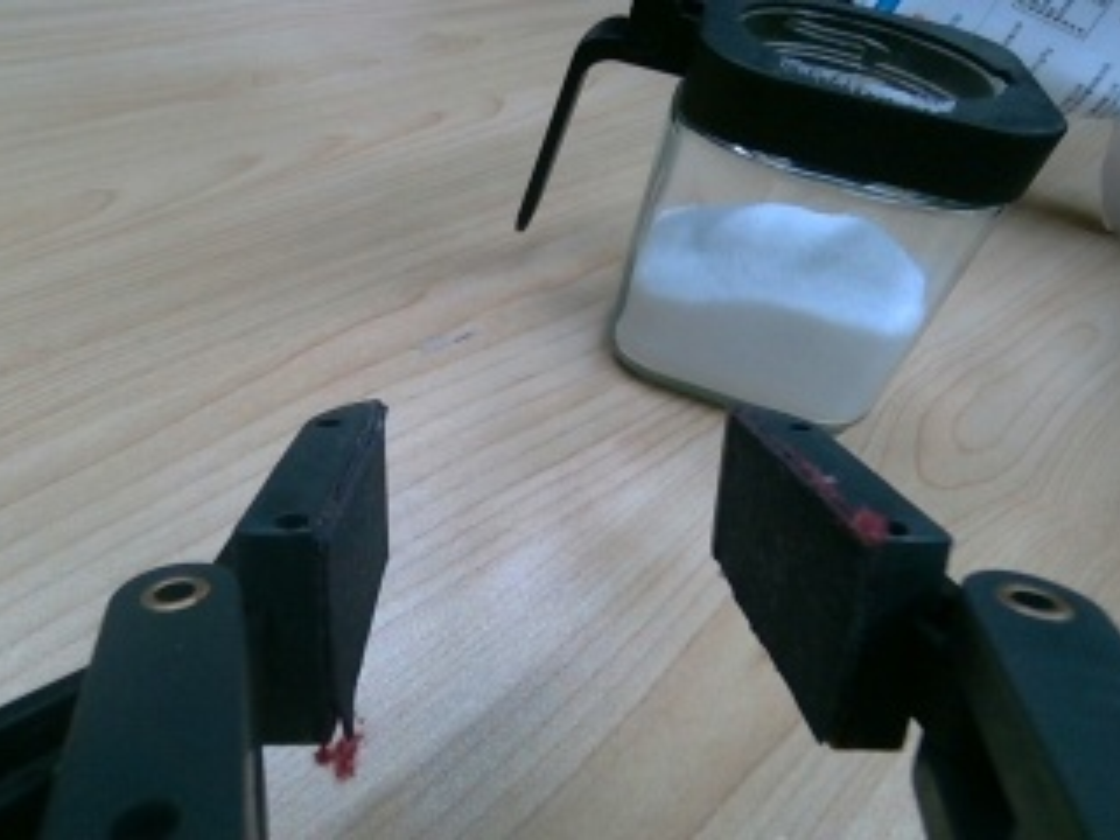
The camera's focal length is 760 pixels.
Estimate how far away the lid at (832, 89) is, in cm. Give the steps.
Physical size ≈ 6.8 cm
Edges: (696, 60), (1058, 137)
Size in the image = √((1058 − 696)² + (137 − 60)²) = 370 px
Depth = focal length × physical size / size in the image = 760 × 6.8 / 370 = 14.0 cm
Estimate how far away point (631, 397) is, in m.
0.197
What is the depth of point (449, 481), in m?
0.169
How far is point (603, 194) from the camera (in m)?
0.277
